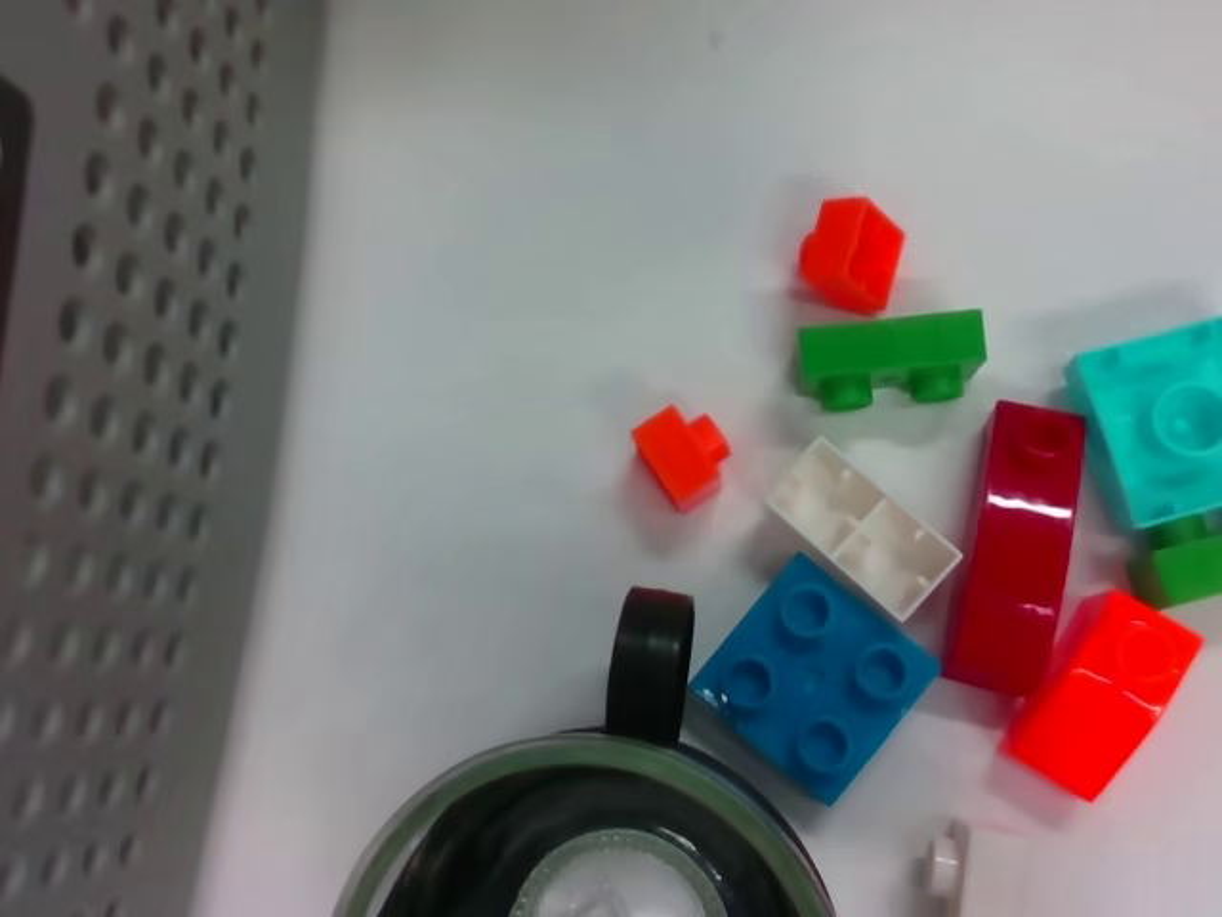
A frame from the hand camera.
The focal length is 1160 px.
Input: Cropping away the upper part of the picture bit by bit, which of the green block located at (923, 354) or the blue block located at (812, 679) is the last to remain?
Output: the blue block
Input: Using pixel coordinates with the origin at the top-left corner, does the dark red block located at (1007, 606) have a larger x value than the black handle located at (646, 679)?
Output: yes
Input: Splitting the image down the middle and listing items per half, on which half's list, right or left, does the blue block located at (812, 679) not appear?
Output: left
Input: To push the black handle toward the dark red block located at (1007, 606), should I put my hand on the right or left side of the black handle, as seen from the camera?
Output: left
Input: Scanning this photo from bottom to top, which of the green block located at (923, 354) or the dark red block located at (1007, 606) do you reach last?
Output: the green block
